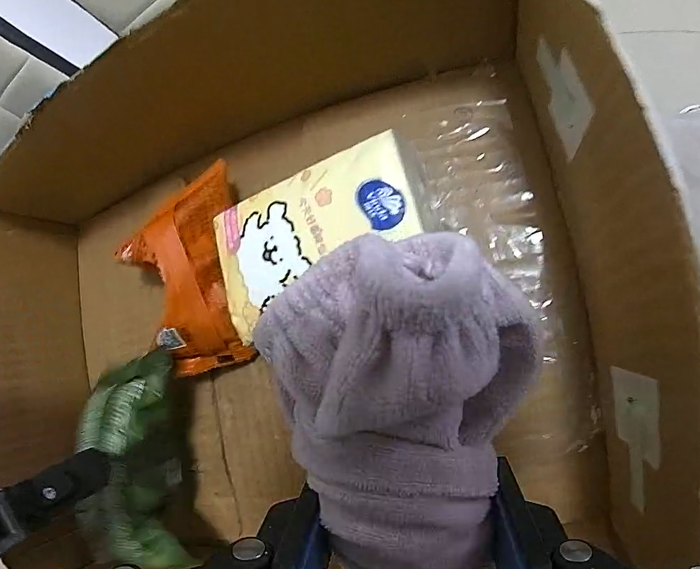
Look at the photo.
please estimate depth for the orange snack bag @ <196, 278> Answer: 0.203 m
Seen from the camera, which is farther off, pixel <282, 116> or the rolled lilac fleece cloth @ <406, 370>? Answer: pixel <282, 116>
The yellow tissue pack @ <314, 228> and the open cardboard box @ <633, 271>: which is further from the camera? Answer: the yellow tissue pack
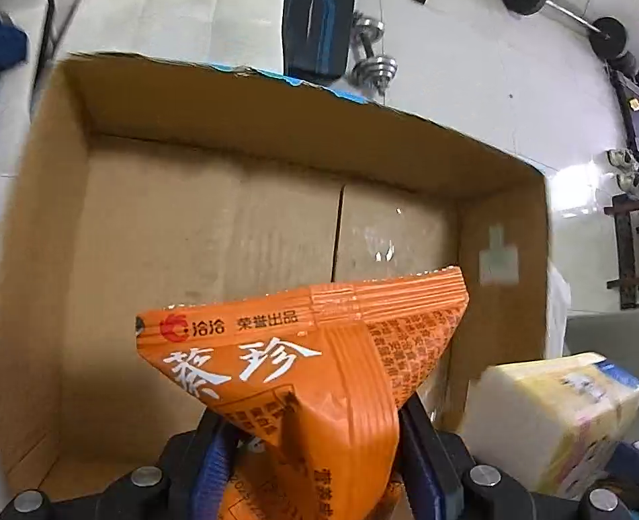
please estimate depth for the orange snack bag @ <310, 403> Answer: 0.081 m
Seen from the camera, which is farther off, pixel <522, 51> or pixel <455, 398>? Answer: pixel <522, 51>
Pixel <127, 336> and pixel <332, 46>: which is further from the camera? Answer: pixel <332, 46>
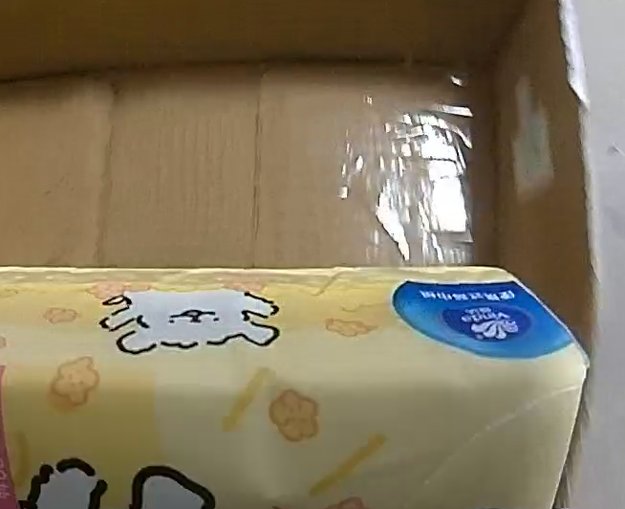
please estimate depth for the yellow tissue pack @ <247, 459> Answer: 0.071 m
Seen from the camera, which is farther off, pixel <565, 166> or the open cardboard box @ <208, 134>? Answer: the open cardboard box @ <208, 134>
